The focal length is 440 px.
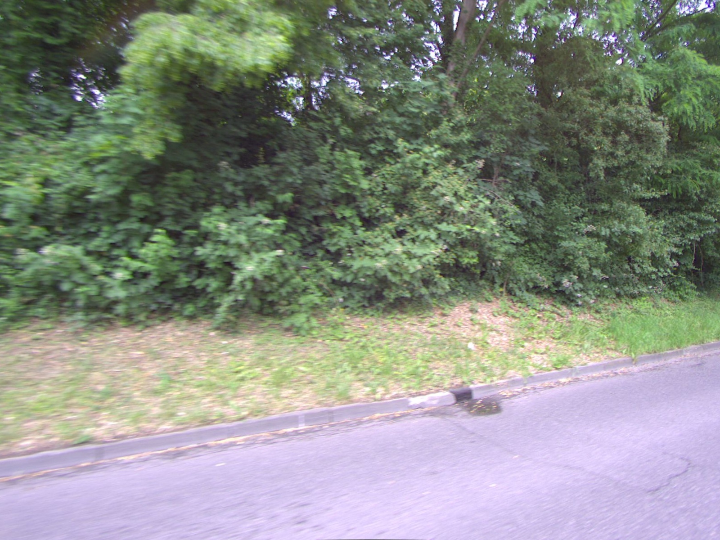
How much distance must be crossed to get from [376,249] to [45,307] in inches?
172

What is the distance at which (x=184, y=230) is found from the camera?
571 cm

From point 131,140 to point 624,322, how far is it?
913cm

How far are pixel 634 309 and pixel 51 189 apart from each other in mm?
12103

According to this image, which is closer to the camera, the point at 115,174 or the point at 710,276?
the point at 115,174

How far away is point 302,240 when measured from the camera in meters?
7.12

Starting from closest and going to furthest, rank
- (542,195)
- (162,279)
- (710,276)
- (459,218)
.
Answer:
(162,279)
(459,218)
(542,195)
(710,276)

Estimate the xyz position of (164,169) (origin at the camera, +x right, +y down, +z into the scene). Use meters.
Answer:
(-2.38, -1.19, 5.52)

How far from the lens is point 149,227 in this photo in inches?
218

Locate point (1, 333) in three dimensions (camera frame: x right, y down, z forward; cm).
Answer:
(-380, 64, 483)

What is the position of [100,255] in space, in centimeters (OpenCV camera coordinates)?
(-319, -17, 557)

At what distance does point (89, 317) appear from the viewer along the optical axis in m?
5.21

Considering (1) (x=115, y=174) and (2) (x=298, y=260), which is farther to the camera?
(2) (x=298, y=260)

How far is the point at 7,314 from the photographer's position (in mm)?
4968

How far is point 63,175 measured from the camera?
498cm

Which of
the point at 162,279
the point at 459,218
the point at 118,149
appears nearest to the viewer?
the point at 118,149

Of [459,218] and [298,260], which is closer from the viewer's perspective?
[298,260]

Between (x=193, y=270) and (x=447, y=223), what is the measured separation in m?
4.37

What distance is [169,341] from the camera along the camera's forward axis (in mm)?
5318

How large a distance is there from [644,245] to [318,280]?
7.97 meters

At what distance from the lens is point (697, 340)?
30.9 feet

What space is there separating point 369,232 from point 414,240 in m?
0.89

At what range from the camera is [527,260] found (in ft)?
33.3
